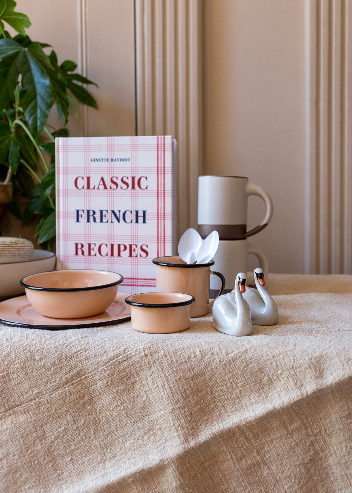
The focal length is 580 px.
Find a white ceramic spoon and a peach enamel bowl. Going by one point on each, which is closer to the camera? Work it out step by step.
White ceramic spoon: pixel (189, 245), depth ≈ 90.6 cm
Peach enamel bowl: pixel (71, 292), depth ≈ 78.0 cm
Depths: 78.0 < 90.6
Closer: peach enamel bowl
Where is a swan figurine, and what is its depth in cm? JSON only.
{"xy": [233, 311], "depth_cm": 77.3}
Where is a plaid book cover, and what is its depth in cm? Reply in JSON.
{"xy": [116, 205], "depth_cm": 96.6}
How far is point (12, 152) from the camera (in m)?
1.267
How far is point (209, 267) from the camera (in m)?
0.839
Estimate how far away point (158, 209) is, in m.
0.951
